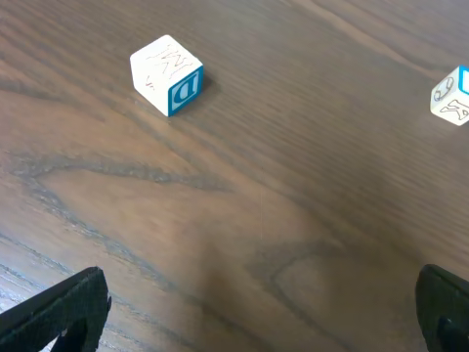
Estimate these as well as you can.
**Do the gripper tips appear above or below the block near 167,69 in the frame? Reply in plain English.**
In the frame, the gripper tips are below the block near 167,69.

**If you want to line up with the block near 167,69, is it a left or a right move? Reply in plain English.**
Aligning the TCP with the block near 167,69 requires a shift to the left.

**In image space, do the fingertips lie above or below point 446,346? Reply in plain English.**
In the picture, the fingertips are above point 446,346.

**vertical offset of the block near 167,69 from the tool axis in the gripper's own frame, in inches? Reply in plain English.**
For the arm to point straight at the block near 167,69, its up/down shift in the end effector's frame is 2.0 inches up.

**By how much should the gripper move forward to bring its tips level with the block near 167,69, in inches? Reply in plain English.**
In the pointing direction, the distance still to close between the jaws and the block near 167,69 is 4.4 inches.

